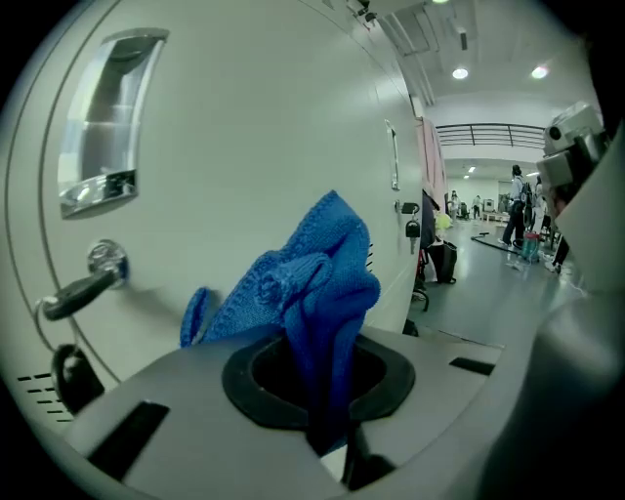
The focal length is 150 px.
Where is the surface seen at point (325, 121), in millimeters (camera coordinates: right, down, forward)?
(11, -98, 93)

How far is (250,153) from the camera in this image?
6.4 centimetres

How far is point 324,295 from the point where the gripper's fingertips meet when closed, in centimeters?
4.6

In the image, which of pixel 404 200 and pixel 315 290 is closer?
pixel 315 290

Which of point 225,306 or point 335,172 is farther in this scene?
point 335,172

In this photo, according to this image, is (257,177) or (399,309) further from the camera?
(399,309)

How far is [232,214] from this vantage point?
6.4 centimetres

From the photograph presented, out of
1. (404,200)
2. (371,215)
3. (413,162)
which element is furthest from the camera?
(413,162)

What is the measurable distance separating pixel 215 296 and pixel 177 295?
0.018 m

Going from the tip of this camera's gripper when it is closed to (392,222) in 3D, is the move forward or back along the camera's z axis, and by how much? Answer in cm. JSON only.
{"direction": "forward", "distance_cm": 9.4}

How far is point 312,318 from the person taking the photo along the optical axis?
0.237 feet

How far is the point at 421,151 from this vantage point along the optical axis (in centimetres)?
76.0

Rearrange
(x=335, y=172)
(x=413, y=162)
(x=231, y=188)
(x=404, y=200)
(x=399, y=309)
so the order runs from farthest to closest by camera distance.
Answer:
(x=399, y=309) > (x=413, y=162) > (x=404, y=200) > (x=335, y=172) > (x=231, y=188)

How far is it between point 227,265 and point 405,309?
1.726 ft

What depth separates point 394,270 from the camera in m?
0.242

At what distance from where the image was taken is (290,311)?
7.0 cm

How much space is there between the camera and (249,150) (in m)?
0.063

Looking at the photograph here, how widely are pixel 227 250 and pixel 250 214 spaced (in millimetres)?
21

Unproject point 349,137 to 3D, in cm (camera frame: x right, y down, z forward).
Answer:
(3.4, -10.2, 11.3)

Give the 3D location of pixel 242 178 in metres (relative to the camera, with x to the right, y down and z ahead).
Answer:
(-0.033, -0.034, 0.064)

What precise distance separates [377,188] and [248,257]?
15.9 cm

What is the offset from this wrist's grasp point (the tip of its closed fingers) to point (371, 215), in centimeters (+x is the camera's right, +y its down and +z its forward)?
(5.9, -9.1, 4.5)

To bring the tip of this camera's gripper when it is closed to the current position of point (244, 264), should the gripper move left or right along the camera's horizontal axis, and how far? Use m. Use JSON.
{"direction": "left", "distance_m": 0.042}

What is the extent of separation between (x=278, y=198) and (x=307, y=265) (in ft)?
0.132

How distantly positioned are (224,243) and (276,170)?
0.158ft

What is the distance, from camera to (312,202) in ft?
0.315

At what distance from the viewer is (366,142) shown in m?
0.134
